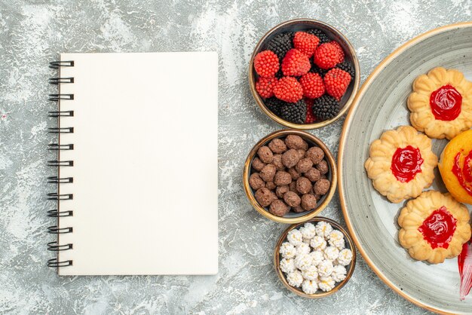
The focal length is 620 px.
How wide should I open the fingers to get around the spiral notebook? Report lengths in m. Reply in plain English.
=> It measures about 0.163 m.
Looking at the ceramic bowl near x=331, y=35, how wide is it? Report lengths in m. Reply in plain English.
=> The ceramic bowl near x=331, y=35: about 0.101 m.
Quick check: width of the round golden pastry near x=401, y=163? Report lengths in m. Reply in plain English.
=> Just about 0.063 m.
How wide do my fingers need to spread to hold the bowl of chocolate ball near x=289, y=176? Report lengths in m. Reply in plain English.
=> I'd say 0.086 m.
